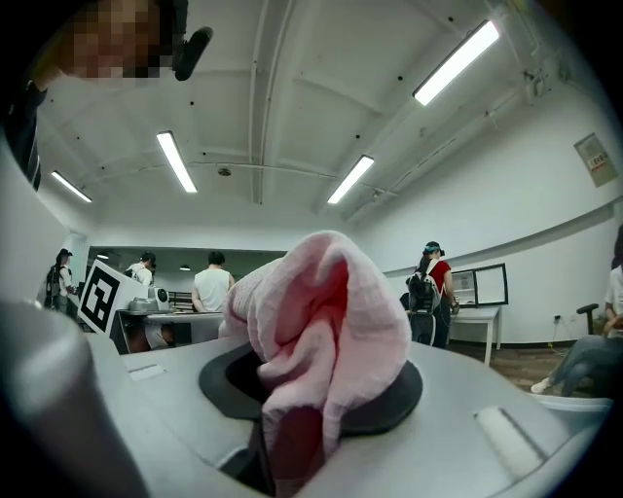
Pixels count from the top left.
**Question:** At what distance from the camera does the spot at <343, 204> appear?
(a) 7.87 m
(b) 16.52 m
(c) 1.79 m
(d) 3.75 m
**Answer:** (d) 3.75 m

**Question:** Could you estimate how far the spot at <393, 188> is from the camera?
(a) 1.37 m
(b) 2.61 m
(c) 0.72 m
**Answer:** (b) 2.61 m

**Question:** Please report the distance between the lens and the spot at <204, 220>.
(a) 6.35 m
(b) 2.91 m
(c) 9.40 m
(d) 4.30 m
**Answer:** (b) 2.91 m

